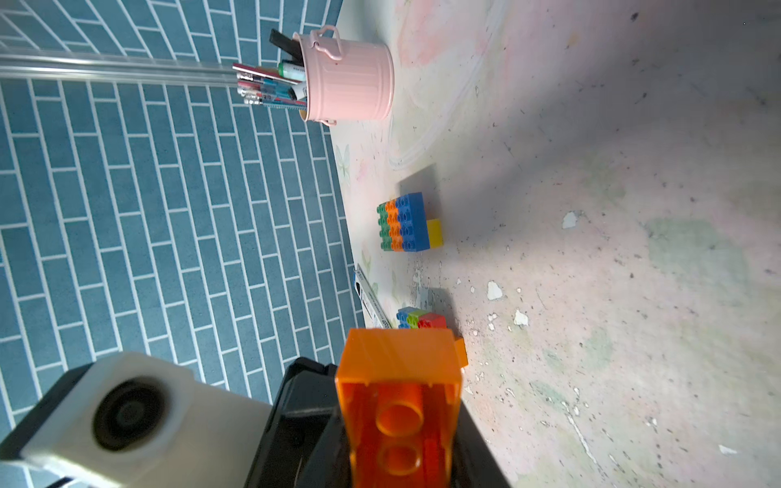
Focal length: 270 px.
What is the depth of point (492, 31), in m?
0.227
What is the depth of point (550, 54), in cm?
18.8
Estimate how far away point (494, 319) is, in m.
0.282
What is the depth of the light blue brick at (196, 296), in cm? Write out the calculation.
True size ≈ 13.5 cm
Opposite edges: (191, 271), (202, 325)
Apparent size = √((202 - 191)² + (325 - 271)²) = 55 px
Distance = focal length · true size / apparent size = 270 · 13.5 / 55 = 66.3 cm
